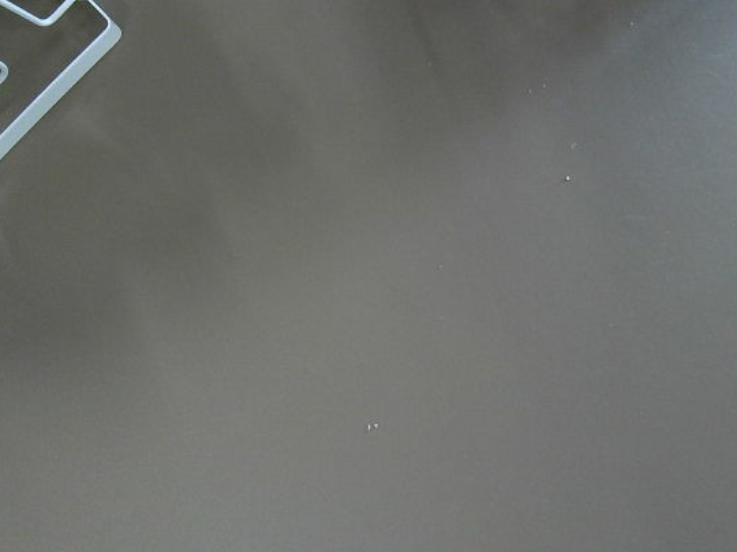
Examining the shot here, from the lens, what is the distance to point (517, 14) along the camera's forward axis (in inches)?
13.76

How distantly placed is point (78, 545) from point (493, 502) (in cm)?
23.0

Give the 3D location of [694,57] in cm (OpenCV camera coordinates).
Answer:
(18.1, -12.2, 34.7)

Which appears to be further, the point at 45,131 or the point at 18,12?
the point at 45,131

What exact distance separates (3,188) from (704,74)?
1.293 ft

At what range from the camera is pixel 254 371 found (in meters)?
0.353

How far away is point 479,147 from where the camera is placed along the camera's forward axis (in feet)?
1.148

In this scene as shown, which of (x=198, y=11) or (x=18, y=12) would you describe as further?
(x=198, y=11)

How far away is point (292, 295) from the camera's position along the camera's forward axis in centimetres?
35.2

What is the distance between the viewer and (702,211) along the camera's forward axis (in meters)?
0.346

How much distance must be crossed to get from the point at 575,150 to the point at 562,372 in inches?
4.86

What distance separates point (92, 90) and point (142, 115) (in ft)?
0.102

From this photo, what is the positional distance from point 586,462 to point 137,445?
24.8cm

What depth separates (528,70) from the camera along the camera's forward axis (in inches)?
13.75

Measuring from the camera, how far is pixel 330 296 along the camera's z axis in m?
0.352

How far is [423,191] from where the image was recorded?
35.1 centimetres

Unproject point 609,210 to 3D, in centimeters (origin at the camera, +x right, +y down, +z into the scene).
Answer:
(13.3, -3.6, 34.8)

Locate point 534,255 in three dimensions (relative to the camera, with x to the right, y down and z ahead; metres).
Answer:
(0.092, -0.011, 0.349)

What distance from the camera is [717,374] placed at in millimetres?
346

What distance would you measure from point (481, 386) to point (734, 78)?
222mm
